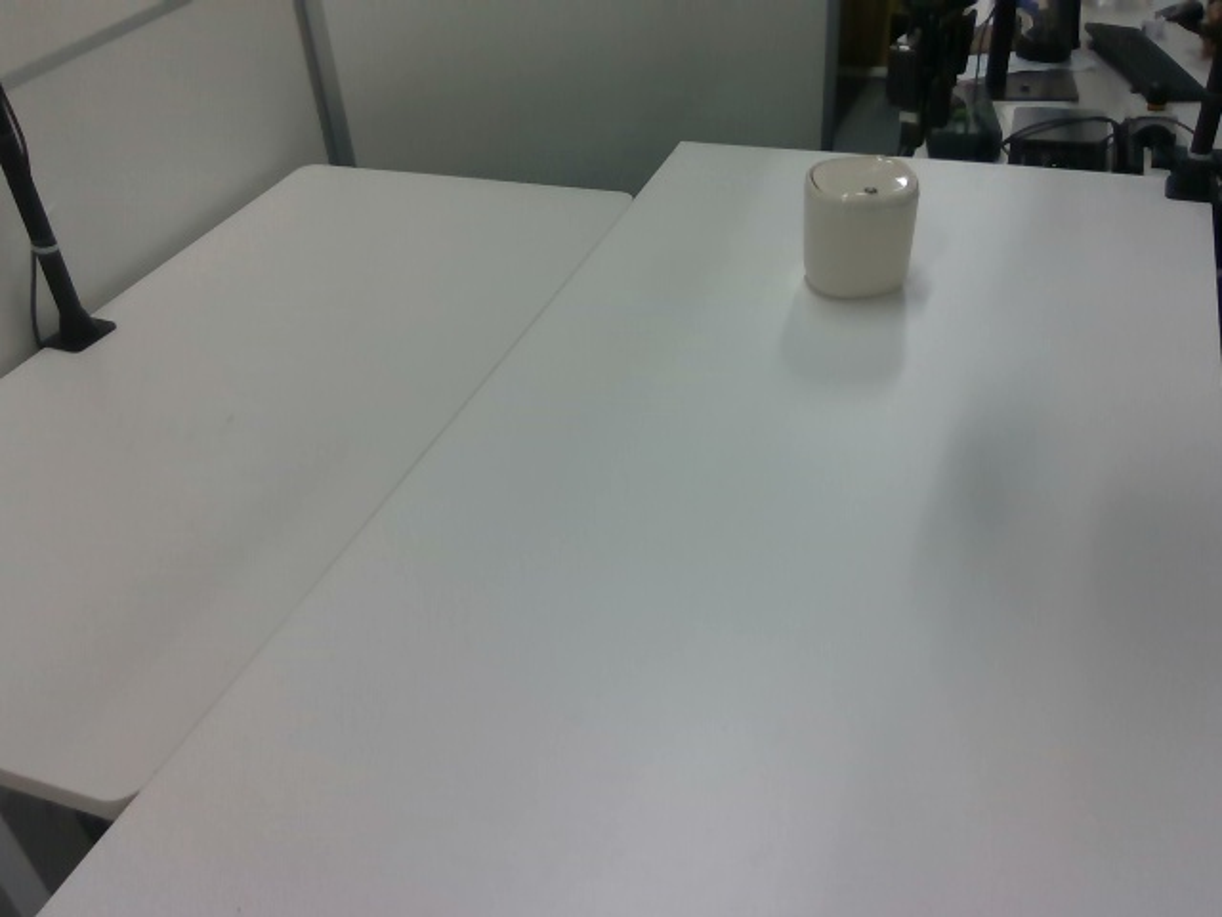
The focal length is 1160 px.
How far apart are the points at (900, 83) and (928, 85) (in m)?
0.036
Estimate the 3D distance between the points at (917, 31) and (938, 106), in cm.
11.3
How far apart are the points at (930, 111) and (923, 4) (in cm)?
13.8
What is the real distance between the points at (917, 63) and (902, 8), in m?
0.054
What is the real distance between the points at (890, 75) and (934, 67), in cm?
4.5
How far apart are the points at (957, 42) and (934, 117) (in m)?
0.084
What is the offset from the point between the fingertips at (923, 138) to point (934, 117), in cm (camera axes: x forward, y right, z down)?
1.4, 1.5, -2.4
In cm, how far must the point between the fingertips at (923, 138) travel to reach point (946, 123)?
3.2
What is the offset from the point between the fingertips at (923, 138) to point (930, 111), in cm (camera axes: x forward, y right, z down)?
1.4, 1.1, -3.0
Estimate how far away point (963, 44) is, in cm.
109.6
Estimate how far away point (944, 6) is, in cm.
100.3
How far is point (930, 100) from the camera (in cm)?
112.0
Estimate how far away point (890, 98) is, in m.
1.043
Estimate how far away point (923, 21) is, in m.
1.014
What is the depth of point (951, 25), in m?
1.055
